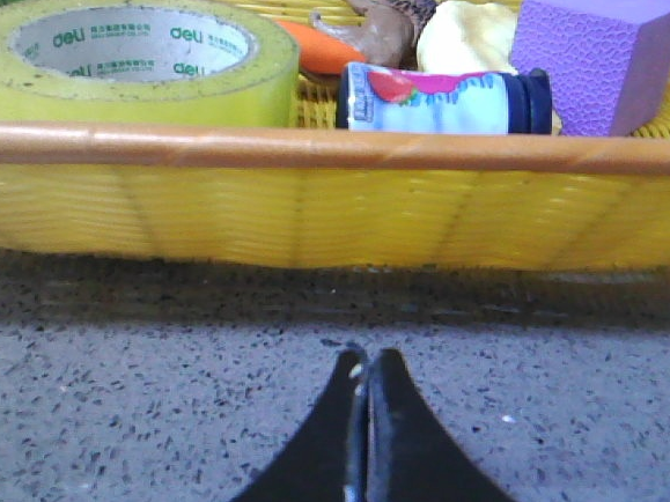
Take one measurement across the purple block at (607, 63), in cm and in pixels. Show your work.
Physical size ≈ 7.9 cm
Edge pixels: (514, 45), (668, 76)
Size in pixels = sqrt((668 - 514)^2 + (76 - 45)^2) = 157 px
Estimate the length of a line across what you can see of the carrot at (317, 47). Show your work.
Physical size ≈ 2.0 cm
Edge pixels: (306, 70), (324, 33)
Size in pixels = sqrt((324 - 306)^2 + (70 - 33)^2) = 41 px
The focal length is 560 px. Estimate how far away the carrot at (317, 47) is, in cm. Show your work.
Distance from the camera = focal length * physical size / size in pixels = 560 * 2.0 / 41 = 27.3 cm
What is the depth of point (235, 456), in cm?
15.1
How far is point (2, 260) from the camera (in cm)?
19.7
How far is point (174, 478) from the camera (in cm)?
14.6
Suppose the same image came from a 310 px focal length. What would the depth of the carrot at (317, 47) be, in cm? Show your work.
Distance from the camera = focal length * physical size / size in pixels = 310 * 2.0 / 41 = 15.1 cm
